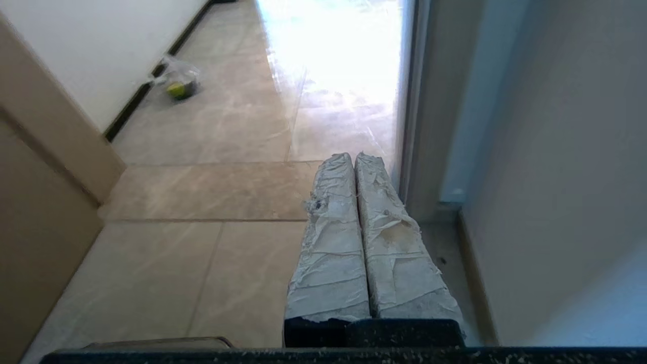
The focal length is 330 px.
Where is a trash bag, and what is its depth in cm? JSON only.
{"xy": [178, 79], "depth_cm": 143.3}
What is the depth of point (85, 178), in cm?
101.1
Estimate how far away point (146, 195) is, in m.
1.113
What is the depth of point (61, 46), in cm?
115.0
